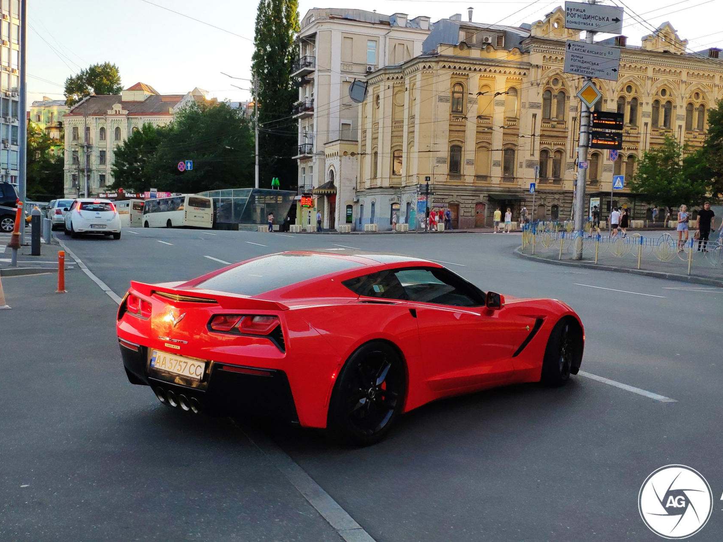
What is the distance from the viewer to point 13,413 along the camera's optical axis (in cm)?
582

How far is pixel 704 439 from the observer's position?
5.43 m

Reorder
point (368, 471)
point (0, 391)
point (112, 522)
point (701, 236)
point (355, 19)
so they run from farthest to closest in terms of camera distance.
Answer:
point (355, 19) → point (701, 236) → point (0, 391) → point (368, 471) → point (112, 522)

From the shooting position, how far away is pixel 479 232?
5449 centimetres

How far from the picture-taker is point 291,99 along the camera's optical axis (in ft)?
257

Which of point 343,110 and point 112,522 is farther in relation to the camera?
point 343,110

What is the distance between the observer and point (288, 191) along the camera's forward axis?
6393cm

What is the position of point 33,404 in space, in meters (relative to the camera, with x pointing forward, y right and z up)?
(6.09, -2.45, -1.00)

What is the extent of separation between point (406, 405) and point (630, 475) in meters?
1.51

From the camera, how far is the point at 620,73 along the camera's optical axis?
2457 inches

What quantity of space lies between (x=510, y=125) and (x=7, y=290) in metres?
51.6

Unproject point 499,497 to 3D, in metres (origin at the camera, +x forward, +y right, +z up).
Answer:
(4.29, 0.73, -1.20)

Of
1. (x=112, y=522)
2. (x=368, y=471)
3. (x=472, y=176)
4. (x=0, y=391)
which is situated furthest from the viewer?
(x=472, y=176)

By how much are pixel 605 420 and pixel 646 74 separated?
64.2 meters

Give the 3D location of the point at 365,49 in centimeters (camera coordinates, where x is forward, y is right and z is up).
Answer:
(7331, 35, 2002)

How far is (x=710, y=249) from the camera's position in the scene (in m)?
23.0

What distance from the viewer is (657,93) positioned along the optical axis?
213ft

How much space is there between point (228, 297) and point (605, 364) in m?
4.58

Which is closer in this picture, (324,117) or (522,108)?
(522,108)

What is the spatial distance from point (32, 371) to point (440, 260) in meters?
18.6

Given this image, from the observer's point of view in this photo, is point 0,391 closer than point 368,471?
No

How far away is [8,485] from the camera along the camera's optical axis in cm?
433

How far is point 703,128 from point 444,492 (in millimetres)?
69746
